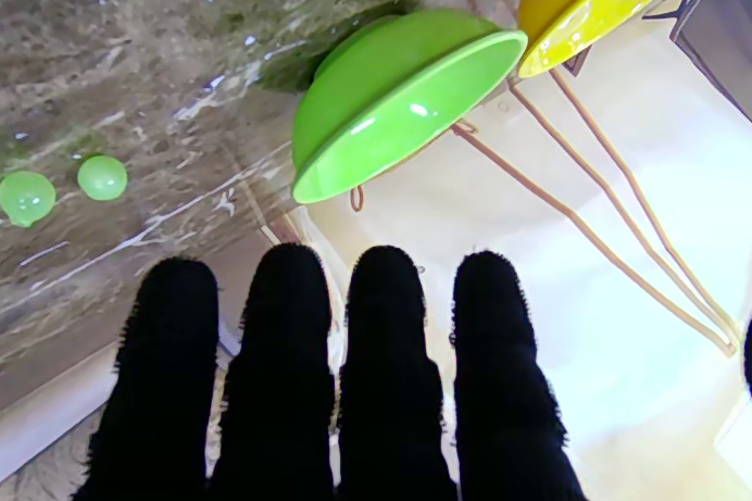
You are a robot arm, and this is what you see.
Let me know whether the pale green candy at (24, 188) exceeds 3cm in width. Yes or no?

no

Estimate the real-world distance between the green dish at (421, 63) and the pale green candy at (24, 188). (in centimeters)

About 16.9cm apart.

